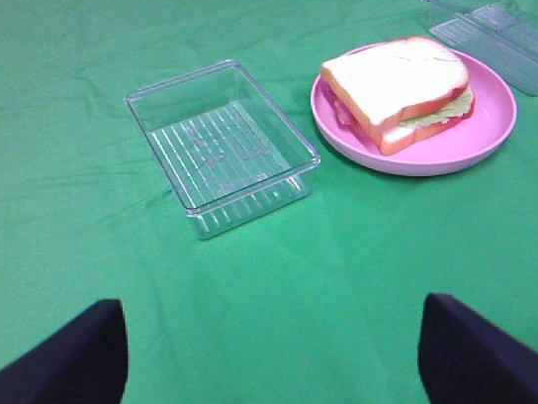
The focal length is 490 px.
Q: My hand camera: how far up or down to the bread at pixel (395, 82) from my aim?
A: 0.008 meters up.
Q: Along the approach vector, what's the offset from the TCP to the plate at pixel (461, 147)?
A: 0.385 meters.
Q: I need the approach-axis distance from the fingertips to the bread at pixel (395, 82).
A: 0.413 meters.
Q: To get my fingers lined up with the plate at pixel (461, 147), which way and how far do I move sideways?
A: 0.201 meters right.
